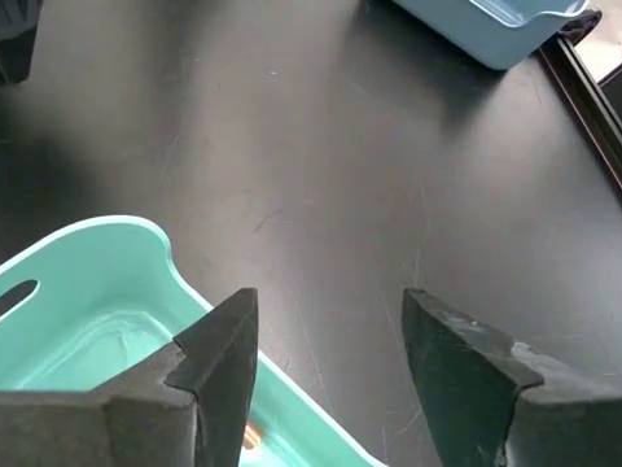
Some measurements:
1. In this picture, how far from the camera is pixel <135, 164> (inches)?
11.0 in
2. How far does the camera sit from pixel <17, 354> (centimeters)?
18.7 cm
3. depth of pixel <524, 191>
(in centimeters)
38.3 cm
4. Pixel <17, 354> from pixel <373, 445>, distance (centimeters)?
20.0 cm
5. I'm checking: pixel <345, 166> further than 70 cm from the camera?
no
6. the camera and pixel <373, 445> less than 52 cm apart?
yes
